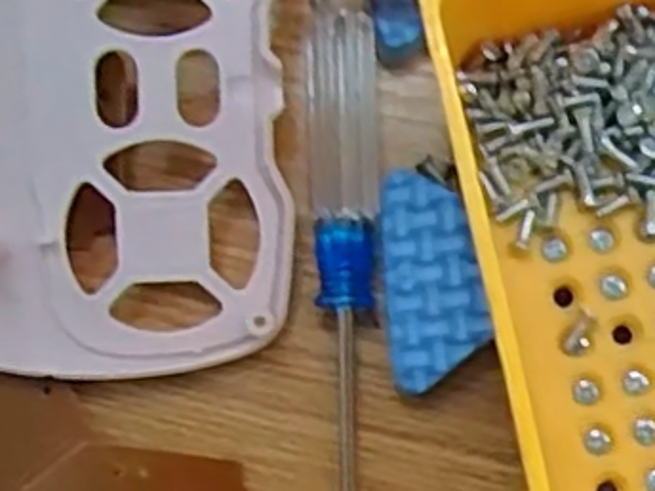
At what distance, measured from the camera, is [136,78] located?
17.6cm

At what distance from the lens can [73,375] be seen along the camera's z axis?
17.5cm

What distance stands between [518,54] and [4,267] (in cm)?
8.6

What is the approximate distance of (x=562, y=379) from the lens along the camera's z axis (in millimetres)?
155

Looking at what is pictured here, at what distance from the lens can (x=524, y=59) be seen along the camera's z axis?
0.158m

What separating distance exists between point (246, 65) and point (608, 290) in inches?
2.61

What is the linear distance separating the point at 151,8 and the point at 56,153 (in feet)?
0.089

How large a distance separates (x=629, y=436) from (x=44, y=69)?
0.339 ft

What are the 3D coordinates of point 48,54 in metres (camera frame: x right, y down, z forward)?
(-0.043, -0.030, 0.173)

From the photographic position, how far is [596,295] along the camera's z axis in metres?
0.158

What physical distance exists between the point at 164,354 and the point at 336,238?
0.033 m

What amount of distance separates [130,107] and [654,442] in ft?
0.308

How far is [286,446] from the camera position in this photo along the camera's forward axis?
177 mm

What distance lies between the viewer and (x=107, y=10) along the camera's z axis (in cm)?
17.5

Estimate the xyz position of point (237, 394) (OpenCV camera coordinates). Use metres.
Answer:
(-0.015, 0.024, 0.180)

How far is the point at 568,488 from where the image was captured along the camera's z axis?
151 mm

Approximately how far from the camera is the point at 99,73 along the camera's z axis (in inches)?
6.88

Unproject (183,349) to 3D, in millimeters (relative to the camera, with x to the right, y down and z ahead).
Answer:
(-23, 17, 178)
